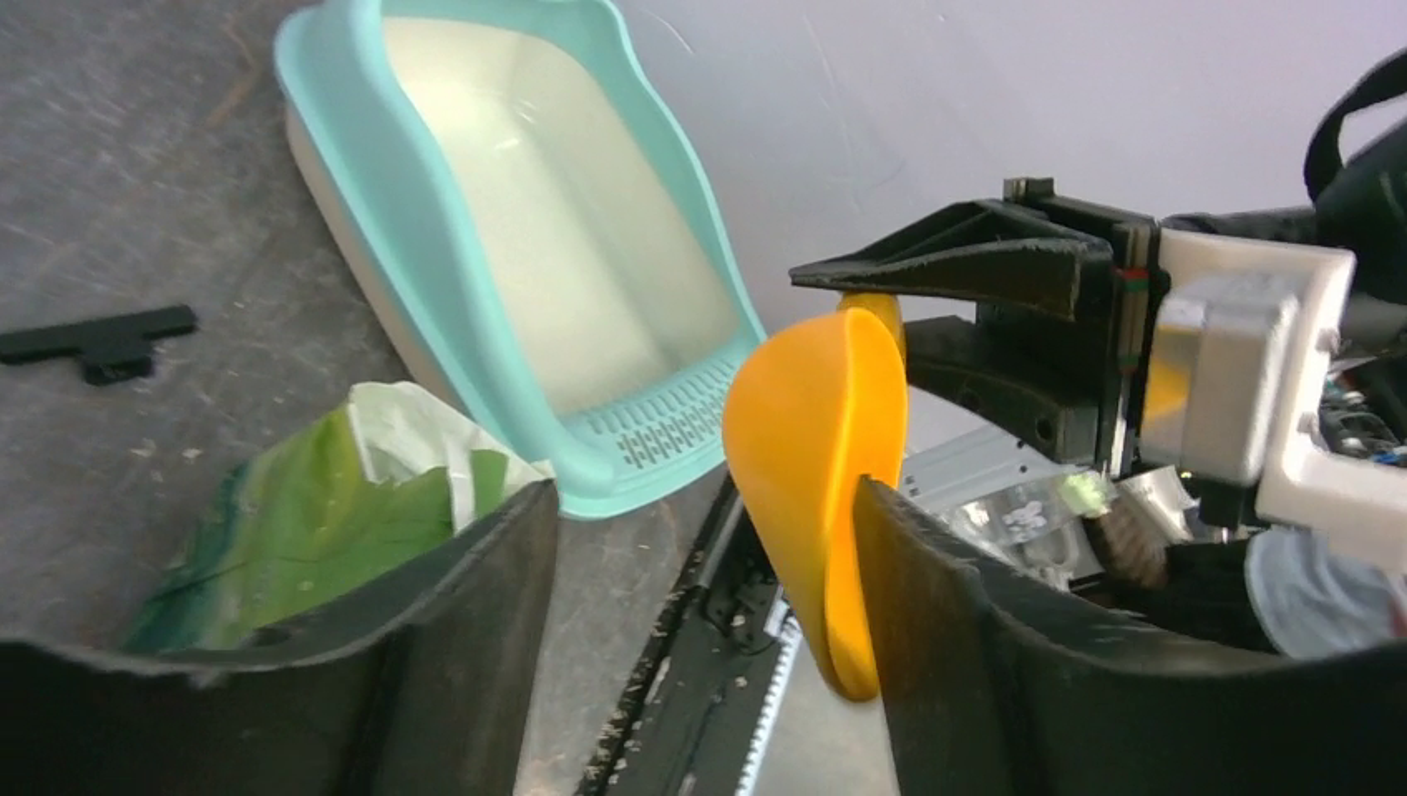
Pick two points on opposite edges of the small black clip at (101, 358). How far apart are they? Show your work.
True size ≈ 4.2 cm
Edge pixels: (95, 320), (105, 384)
Size in the image = sqrt((105 - 95)^2 + (384 - 320)^2) = 65 px
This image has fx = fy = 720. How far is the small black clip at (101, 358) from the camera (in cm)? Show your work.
Distance = focal length * true size / size in the image = 720 * 4.2 / 65 = 46.5 cm
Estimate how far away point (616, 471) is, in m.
0.533
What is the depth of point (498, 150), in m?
0.737
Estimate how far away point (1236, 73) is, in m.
0.595
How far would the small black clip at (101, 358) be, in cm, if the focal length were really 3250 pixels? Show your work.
Distance = focal length * true size / size in the image = 3250 * 4.2 / 65 = 210.0 cm
